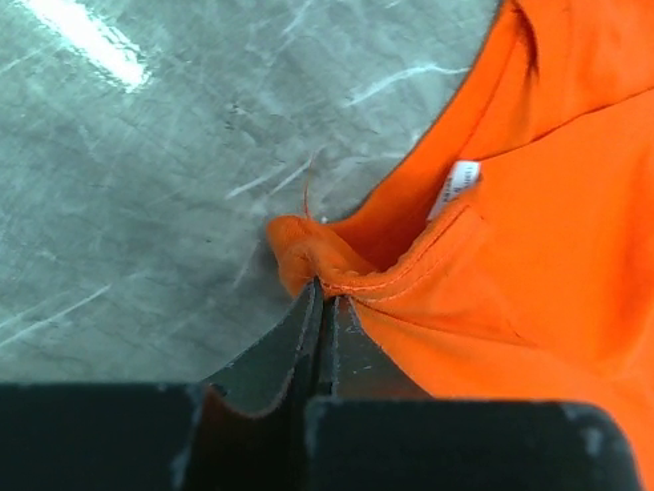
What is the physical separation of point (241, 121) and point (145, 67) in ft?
0.113

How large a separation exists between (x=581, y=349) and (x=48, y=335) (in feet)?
0.834

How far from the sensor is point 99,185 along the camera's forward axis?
0.165 metres

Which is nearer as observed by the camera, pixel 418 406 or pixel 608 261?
pixel 418 406

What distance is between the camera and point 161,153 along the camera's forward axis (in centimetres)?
17.1

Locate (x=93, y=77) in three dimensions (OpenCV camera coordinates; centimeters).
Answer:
(-7.0, -5.0, 15.7)

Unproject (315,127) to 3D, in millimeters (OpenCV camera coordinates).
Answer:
(-4, -44, 192)

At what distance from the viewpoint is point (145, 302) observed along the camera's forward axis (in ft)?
0.588

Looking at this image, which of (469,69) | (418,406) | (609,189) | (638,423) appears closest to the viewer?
(418,406)

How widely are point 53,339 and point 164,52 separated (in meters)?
0.098

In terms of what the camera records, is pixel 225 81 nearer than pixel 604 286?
Yes

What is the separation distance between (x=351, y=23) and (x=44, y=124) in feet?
0.356

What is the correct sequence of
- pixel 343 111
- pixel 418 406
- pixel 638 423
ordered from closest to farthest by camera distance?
pixel 418 406 < pixel 343 111 < pixel 638 423

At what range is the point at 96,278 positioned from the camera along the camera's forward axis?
0.560ft

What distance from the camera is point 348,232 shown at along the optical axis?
0.203 metres

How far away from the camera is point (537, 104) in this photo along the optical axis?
0.758 ft

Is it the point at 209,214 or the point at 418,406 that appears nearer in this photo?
the point at 418,406

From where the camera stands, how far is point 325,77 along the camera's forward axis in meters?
0.189

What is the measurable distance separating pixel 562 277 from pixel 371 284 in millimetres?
150

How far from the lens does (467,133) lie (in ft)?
0.728

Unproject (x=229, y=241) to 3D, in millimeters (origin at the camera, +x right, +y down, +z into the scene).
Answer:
(-35, -2, 188)

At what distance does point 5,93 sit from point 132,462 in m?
0.152

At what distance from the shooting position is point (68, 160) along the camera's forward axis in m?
0.159
